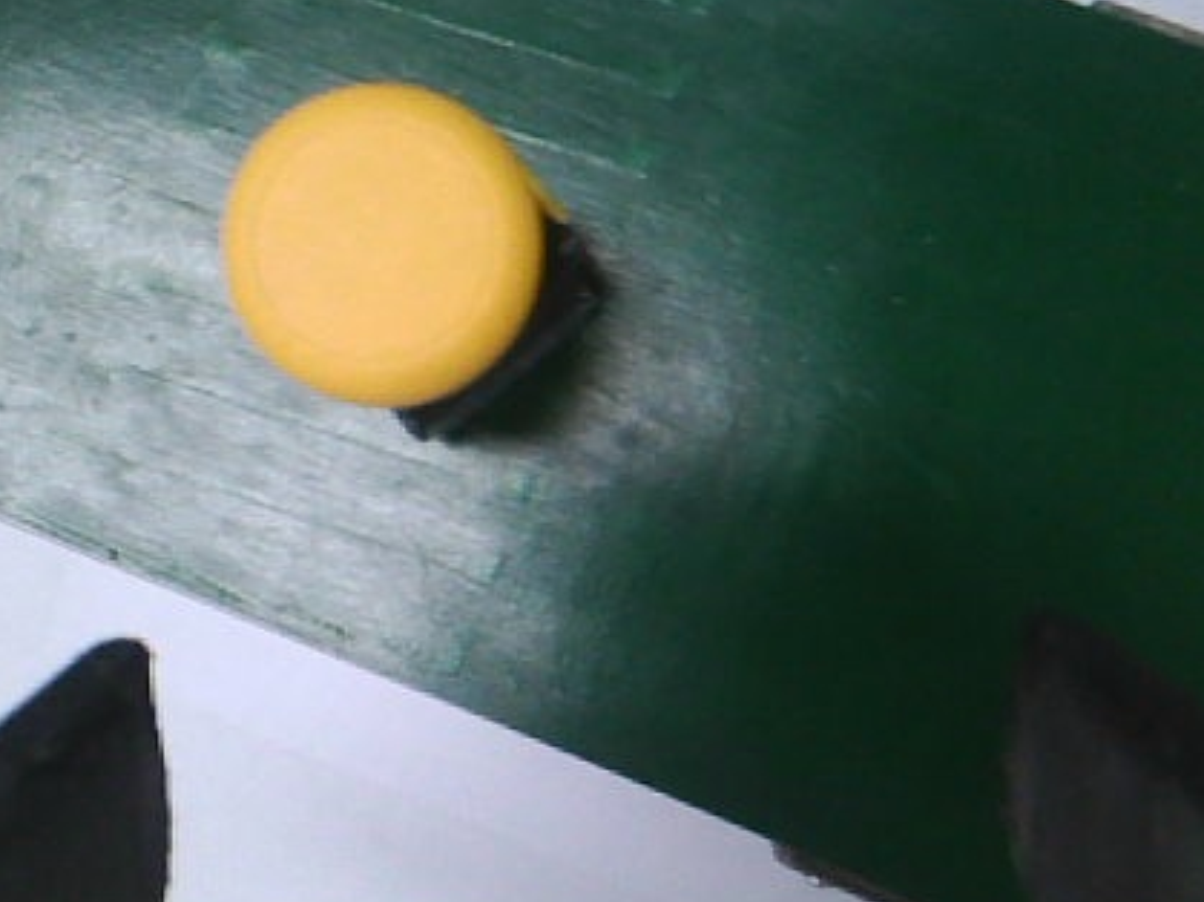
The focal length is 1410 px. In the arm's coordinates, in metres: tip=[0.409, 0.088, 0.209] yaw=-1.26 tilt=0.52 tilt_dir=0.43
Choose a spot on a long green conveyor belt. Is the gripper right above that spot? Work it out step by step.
Long green conveyor belt: at (1024, 300)
Going straight down, the gripper lands at: (658, 661)
Gap right in the picture ≈ 0.063 m
Gap up in the picture ≈ 0.058 m
Picture right, in the arm's axes = (cos(yaw), sin(yaw)) = (cos(-1.26), sin(-1.26)) = (0.306, -0.952)
Picture up, in the arm's axes = (-sin(yaw), cos(yaw)) = (0.952, 0.306)
Move = gap right · picture right + gap up · picture up = 0.063 · (0.306, -0.952) + 0.058 · (0.952, 0.306) = (0.074, -0.042) m
Goal = tip + move = (0.409, 0.088) + (0.074, -0.042) = (0.483, 0.046) m
Distance to move = √(0.074² + (-0.042)²) = 0.085 m
Lined up (within 0.02 m)? 0.085 ≥ 0.02, so no
